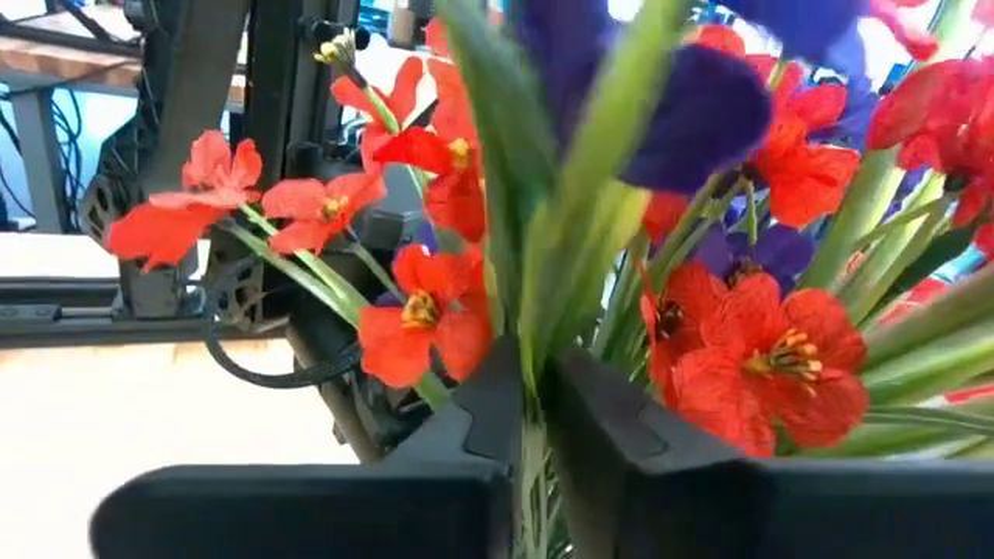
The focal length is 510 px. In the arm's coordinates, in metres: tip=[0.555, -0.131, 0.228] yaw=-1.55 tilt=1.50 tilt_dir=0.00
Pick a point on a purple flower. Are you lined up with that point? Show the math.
Purple flower: pixel (682, 107)
Going straight down, the gripper lands at: (544, 361)
Offset right in the picture ~ 0.008 m
Offset up in the picture ~ -0.006 m, after correcting for the viewing angle (in raw pixels, the point is above the landing spot)
Picture right, in the arm's axes = (cos(yaw), sin(yaw)) = (cos(-1.55), sin(-1.55)) = (0.021, -1.000)
Picture up, in the arm's axes = (-sin(yaw), cos(yaw)) = (1.000, 0.021)
Move = offset right * picture right + offset up * picture up = 0.008 * (0.021, -1.000) + (-0.006) * (1.000, 0.021) = (-0.006, -0.008) m
Target = tip + move = (0.555, -0.131) + (-0.006, -0.008) = (0.549, -0.139) m
Distance to move = sqrt((-0.006)**2 + (-0.008)**2) = 0.010 m
Lined up (within 0.02 m)? 0.010 < 0.02, so yes
